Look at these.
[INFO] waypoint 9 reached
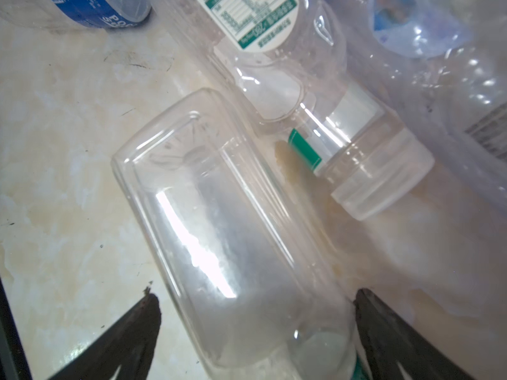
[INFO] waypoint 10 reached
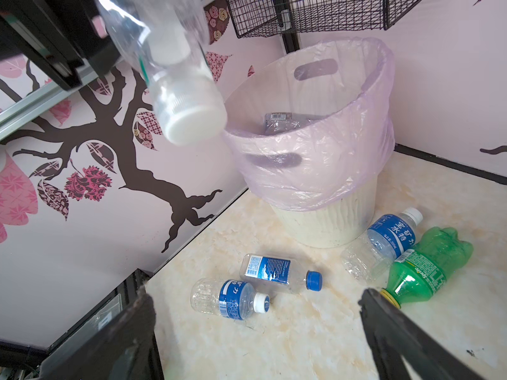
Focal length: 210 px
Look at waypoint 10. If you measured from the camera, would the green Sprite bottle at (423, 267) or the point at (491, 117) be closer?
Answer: green Sprite bottle at (423, 267)
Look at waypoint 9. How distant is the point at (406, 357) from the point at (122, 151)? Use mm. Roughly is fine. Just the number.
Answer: 192
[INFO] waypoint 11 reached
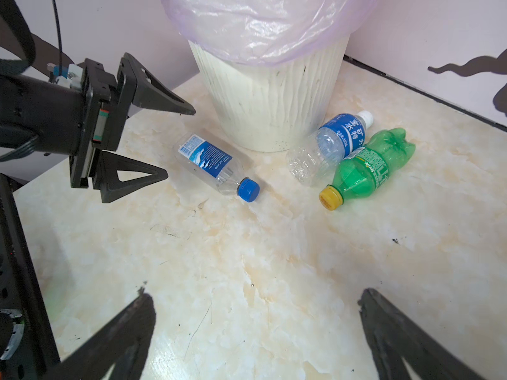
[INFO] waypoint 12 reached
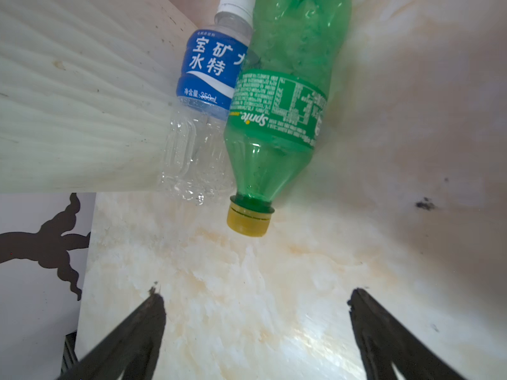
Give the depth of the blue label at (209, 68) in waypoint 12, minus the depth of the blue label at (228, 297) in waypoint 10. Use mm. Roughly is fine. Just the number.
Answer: -263
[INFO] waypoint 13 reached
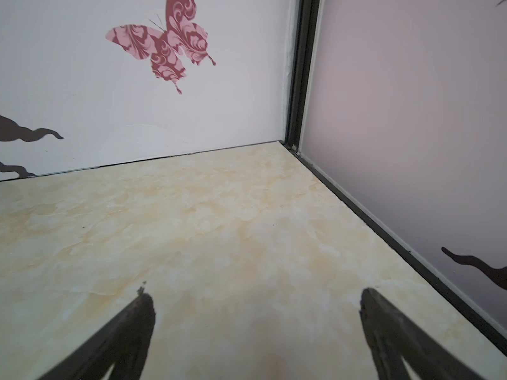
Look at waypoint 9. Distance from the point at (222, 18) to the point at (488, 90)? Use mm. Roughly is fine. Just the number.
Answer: 148
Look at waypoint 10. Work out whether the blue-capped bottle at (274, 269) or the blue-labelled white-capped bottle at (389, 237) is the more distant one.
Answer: blue-capped bottle
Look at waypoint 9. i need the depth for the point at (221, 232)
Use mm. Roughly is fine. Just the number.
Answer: 130
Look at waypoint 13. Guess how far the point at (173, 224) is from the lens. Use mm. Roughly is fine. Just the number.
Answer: 298
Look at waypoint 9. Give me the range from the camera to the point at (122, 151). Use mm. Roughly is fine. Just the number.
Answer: 164
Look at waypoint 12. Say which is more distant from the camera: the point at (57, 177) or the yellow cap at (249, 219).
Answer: point at (57, 177)
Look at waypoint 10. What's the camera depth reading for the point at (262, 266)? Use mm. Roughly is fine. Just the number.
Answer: 434
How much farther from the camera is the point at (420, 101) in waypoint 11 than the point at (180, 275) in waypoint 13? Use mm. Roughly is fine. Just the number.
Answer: 171
